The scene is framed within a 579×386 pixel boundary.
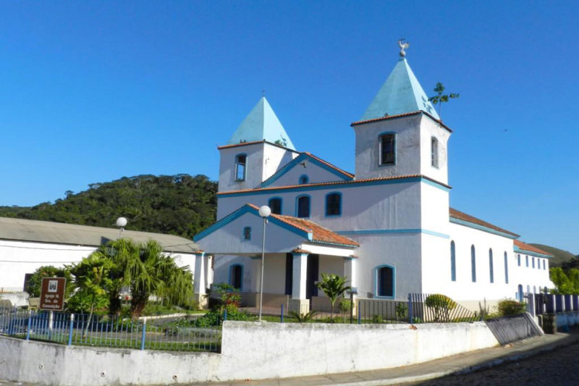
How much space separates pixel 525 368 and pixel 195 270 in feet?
51.8

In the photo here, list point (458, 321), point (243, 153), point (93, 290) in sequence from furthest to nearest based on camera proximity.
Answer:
point (243, 153), point (458, 321), point (93, 290)

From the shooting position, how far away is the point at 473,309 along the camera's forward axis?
89.5 feet

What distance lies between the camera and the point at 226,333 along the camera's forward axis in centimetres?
1173

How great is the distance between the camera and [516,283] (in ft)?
121

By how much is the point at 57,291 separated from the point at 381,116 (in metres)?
17.2

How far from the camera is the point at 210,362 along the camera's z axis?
11594mm

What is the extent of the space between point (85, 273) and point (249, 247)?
363 inches

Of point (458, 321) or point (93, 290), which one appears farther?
point (458, 321)

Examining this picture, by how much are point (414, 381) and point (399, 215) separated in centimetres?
1170

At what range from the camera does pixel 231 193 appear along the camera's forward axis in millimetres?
29453

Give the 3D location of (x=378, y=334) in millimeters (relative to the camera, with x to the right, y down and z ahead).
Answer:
(2468, 3917, 13891)

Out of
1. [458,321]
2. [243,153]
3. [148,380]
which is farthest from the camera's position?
[243,153]

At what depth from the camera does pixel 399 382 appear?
12.5 meters

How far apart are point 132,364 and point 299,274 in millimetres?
10640

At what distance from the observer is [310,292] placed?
987 inches

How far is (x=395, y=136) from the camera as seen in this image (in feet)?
80.2

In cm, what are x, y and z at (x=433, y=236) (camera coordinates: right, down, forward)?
(677, 205, 2370)

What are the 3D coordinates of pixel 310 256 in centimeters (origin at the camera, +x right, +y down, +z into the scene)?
(108, 321, 2538)

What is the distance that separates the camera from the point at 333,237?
2372cm

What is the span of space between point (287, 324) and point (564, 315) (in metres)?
18.7

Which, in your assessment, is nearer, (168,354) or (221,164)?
(168,354)

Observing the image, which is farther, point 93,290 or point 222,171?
point 222,171
